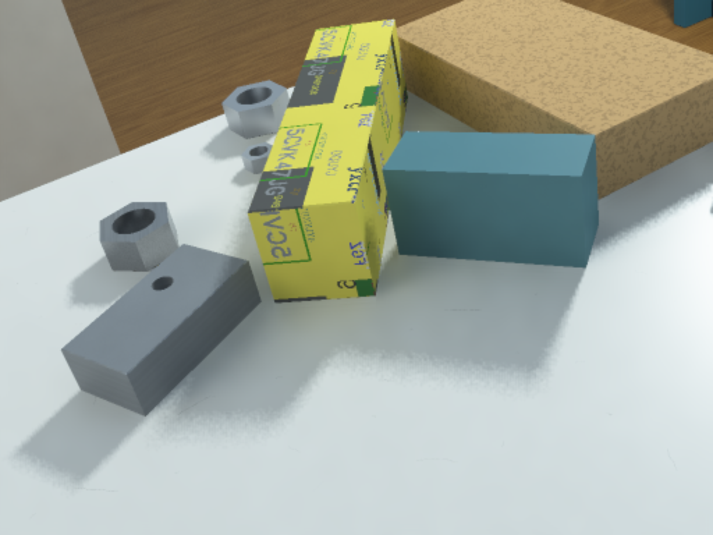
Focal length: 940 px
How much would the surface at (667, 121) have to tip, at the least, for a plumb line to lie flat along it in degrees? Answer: 0°
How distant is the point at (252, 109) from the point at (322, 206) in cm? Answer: 19.9 centimetres
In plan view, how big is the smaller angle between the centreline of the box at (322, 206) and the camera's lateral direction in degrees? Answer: 83°
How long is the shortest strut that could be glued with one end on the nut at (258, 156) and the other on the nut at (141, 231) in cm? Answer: 6.6 centimetres
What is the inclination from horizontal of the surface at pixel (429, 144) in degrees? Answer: 0°
